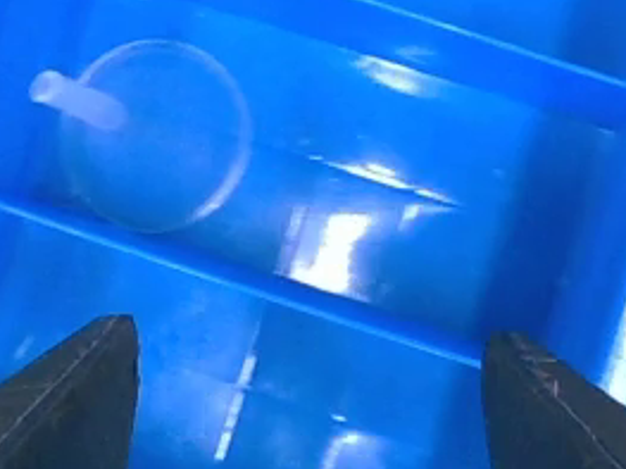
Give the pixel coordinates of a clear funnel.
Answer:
[153, 132]

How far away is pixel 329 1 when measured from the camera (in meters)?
0.263

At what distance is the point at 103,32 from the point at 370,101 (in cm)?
9.3

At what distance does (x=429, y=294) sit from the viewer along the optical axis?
1.003ft

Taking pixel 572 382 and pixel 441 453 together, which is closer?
pixel 572 382

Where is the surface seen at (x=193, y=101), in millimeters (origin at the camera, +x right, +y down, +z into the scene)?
(-40, -45, 313)

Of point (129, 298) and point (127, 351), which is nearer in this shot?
point (127, 351)

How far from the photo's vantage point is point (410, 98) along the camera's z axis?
307 mm

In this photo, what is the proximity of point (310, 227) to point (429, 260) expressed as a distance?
0.134ft

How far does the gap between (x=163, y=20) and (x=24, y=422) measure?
9.17 inches

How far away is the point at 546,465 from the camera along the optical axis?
109 millimetres

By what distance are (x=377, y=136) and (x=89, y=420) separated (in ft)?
0.655

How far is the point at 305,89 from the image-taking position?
0.311m

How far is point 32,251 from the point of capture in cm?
31.8

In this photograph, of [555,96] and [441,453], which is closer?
[555,96]

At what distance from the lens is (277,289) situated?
0.276m

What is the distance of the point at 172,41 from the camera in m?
0.314

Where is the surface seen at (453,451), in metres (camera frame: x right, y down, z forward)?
(0.046, 0.071, 0.303)
